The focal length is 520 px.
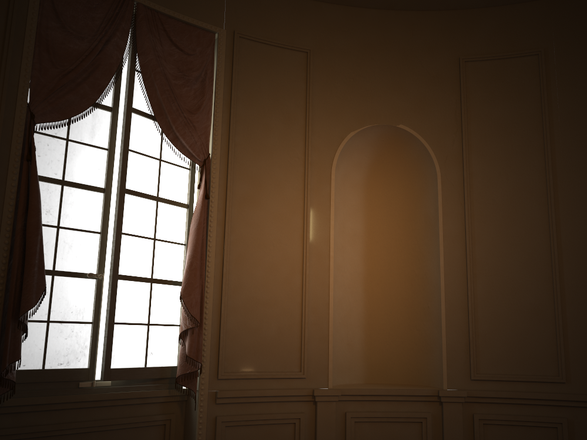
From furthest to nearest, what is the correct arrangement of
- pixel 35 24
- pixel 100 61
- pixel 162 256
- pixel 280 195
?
pixel 280 195 → pixel 162 256 → pixel 100 61 → pixel 35 24

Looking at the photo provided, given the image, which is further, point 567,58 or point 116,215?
point 567,58

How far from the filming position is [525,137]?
14.5 ft

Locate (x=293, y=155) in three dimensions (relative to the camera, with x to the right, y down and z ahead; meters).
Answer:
(0.00, -0.54, 4.40)

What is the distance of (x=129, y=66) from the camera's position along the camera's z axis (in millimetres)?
3975

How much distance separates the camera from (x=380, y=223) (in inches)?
192

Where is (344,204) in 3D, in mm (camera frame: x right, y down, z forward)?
(462, -141, 4757)

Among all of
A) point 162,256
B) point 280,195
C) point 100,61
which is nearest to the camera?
point 100,61

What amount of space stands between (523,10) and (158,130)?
11.0 feet

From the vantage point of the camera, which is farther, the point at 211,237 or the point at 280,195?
the point at 280,195

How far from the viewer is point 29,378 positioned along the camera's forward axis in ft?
10.8

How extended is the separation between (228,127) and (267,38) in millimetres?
915

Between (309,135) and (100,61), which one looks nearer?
(100,61)

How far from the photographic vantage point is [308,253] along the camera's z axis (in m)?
4.23

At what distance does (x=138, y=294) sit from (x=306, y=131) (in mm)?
1910

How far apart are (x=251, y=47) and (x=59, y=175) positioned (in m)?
1.89

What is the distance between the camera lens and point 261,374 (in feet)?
12.9

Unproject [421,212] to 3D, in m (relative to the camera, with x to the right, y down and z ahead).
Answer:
(1.16, -0.07, 4.69)

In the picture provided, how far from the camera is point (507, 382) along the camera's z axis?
13.2 feet

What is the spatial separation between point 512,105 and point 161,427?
3.87 metres

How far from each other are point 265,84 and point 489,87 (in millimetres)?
1965

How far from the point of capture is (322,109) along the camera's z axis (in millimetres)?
4558

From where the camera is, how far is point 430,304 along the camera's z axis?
4432 mm
